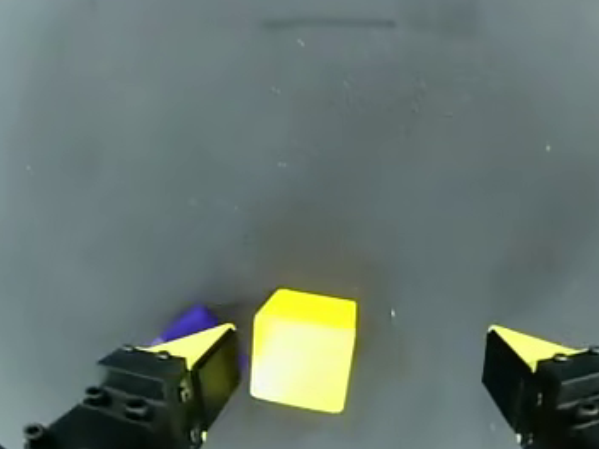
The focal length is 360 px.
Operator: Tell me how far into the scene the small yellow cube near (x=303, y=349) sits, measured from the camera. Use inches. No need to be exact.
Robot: 4
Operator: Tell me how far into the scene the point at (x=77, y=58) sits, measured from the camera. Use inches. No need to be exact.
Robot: 6
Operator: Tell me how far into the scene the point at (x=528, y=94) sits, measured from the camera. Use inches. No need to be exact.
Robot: 4
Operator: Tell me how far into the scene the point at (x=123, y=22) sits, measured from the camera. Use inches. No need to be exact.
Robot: 5
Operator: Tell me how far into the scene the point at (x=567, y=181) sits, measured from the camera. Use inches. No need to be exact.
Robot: 4
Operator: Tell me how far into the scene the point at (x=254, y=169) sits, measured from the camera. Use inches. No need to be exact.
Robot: 5
